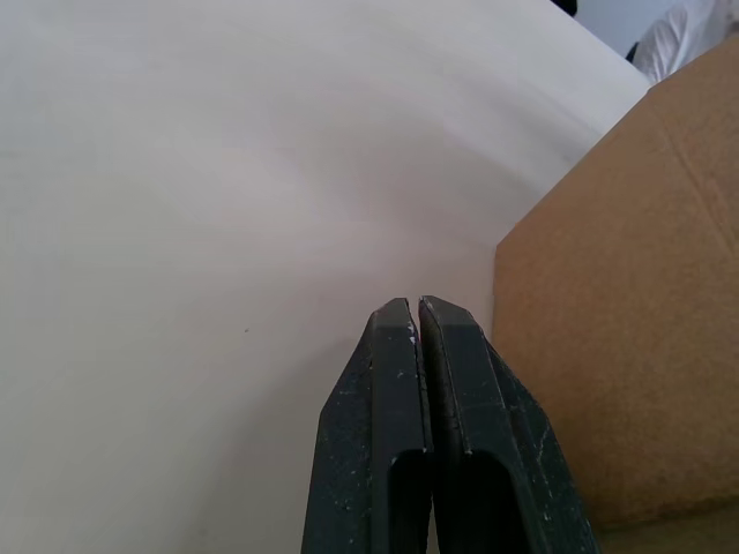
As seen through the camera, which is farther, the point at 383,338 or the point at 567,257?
the point at 567,257

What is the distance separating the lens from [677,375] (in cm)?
6.8

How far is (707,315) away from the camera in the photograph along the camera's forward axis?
2.65 inches

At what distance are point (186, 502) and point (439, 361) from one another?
0.05 metres

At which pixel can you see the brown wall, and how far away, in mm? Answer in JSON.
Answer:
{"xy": [624, 290], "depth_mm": 85}

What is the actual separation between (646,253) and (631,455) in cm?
3.7

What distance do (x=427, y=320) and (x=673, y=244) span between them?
0.149ft

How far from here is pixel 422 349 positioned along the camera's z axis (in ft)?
0.26

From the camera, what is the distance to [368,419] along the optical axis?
63 millimetres

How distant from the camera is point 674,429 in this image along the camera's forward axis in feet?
0.21

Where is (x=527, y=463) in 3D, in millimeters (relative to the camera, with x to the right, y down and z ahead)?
(20, 24, 58)

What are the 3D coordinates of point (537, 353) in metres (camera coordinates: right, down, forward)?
(0.037, 0.017, 0.102)

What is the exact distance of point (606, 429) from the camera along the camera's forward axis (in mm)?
74

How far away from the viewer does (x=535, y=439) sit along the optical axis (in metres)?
0.06

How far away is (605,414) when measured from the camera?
0.08 metres

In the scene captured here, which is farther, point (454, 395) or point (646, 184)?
point (646, 184)

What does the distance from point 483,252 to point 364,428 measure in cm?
10.2
